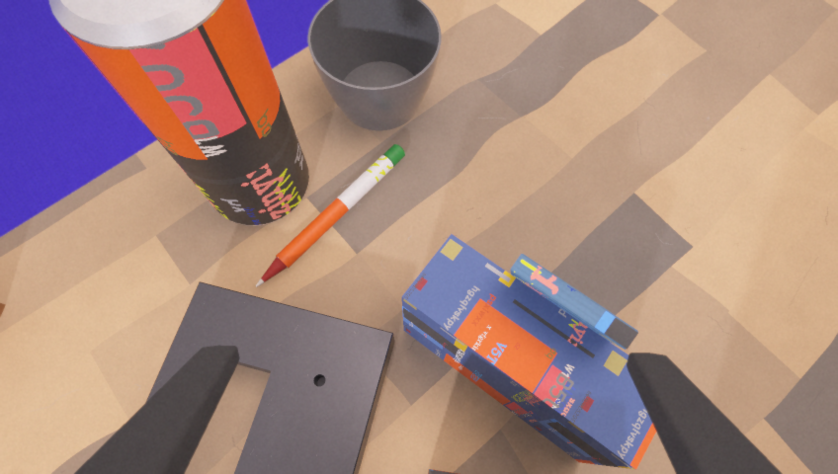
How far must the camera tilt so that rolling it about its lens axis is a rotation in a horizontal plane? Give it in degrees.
22

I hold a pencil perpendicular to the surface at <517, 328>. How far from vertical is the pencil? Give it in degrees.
0

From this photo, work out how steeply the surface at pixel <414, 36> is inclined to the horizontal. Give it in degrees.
79

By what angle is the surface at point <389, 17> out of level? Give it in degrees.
81

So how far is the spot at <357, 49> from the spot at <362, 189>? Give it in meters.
0.088

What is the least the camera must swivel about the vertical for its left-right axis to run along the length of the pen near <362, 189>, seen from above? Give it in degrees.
49

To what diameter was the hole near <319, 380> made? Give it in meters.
0.005

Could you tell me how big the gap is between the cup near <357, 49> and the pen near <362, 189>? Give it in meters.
0.012

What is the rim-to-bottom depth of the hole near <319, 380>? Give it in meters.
0.010

